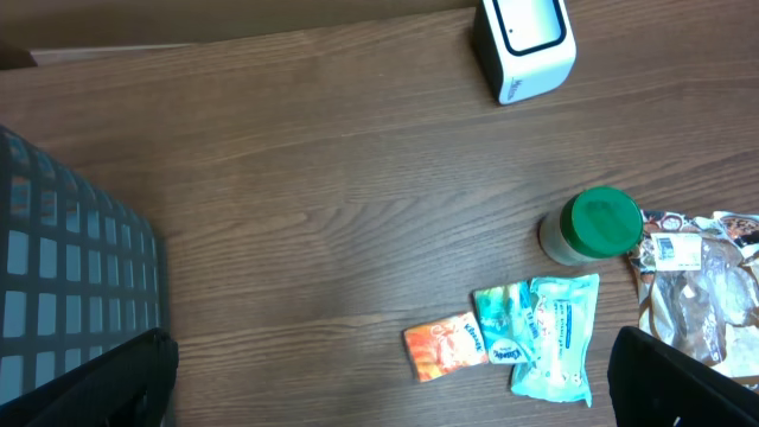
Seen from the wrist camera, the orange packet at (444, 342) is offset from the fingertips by 63 millimeters to the right.
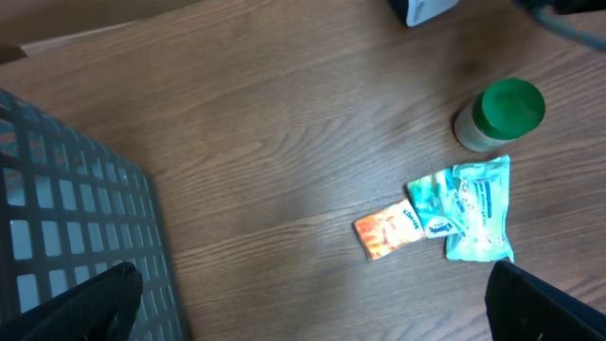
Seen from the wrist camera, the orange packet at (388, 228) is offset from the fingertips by 103 millimeters to the right.
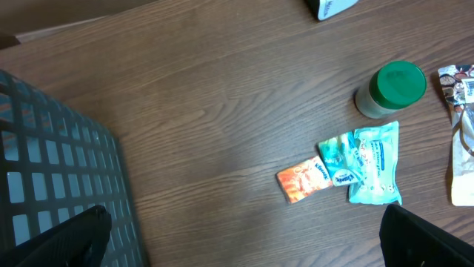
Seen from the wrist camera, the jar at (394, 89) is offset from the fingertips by 217 millimeters to the right.
